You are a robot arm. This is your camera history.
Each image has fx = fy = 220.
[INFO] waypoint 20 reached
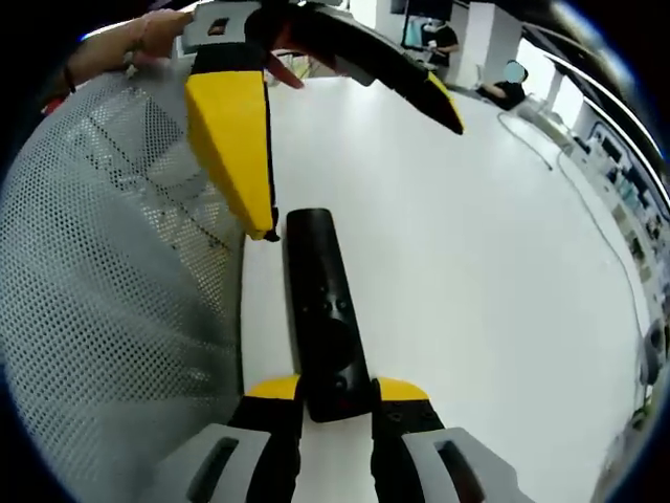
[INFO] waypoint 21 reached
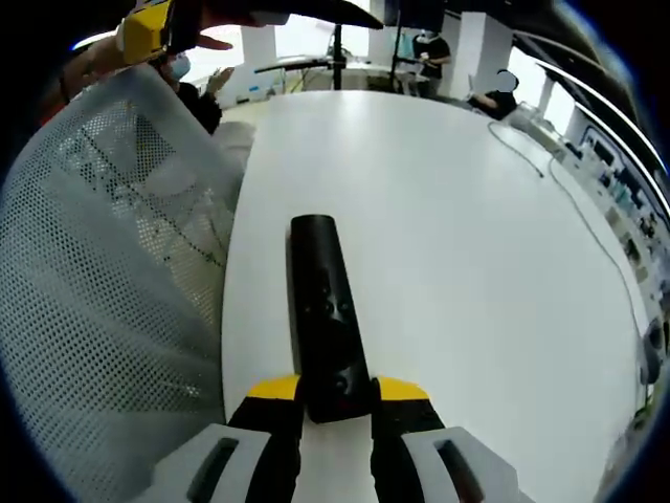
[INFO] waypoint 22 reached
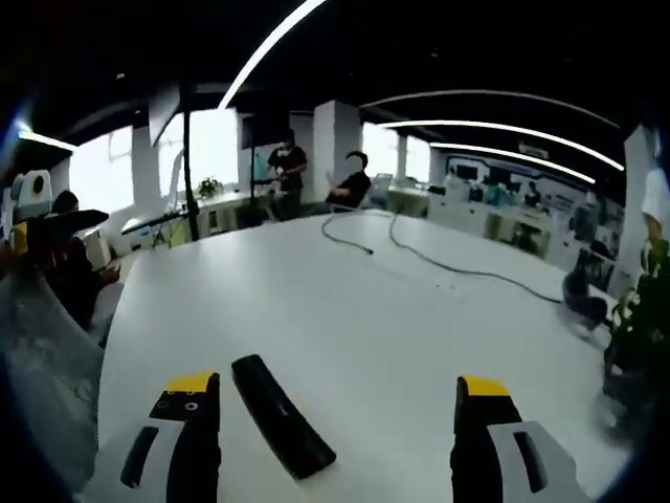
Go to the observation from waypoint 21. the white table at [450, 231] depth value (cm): 19.4
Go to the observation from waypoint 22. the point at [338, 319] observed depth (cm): 31.8
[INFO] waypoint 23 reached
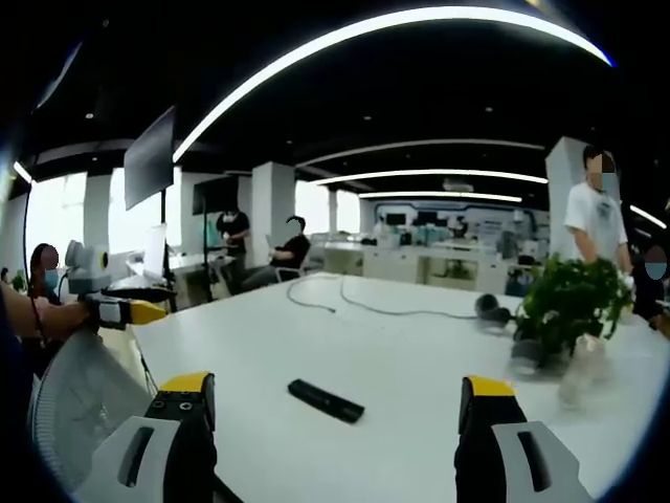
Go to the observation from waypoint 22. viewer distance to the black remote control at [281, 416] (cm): 16.0
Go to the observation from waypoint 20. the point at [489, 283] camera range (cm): 15.6
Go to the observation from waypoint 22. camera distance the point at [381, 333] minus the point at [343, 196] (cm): -172.9
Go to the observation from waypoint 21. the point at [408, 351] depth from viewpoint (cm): 13.3
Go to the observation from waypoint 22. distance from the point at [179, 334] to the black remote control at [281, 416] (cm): 20.9
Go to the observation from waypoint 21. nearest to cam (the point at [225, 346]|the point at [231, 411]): point at [231, 411]
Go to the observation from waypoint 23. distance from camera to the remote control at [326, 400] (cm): 33.2
